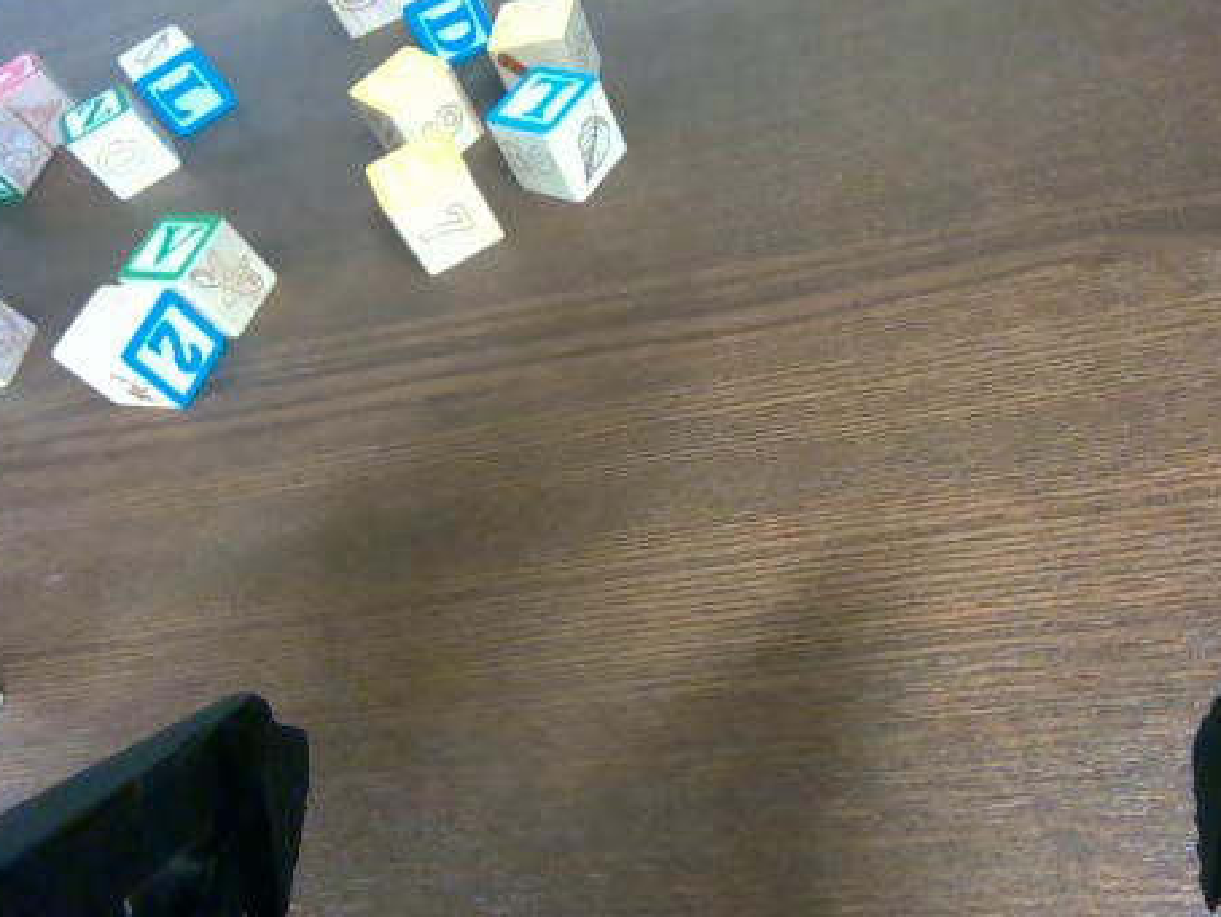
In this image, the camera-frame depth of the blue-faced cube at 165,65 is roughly 15 in.
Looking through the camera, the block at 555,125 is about 11 in away.
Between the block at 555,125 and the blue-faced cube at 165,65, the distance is 9 in.
